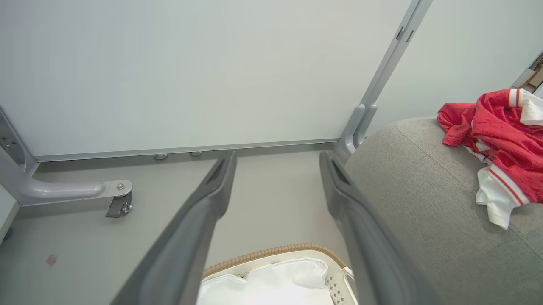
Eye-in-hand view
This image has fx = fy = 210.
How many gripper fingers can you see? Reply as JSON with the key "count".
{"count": 2}
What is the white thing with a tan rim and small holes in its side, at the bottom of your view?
A basket
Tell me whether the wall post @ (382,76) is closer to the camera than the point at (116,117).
no
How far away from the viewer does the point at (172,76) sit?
46.8 centimeters
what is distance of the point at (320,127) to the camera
75.8 centimeters
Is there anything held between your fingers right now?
No, your gripper is open and isn't holding anything.
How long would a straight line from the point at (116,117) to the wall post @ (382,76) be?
79.8 centimeters
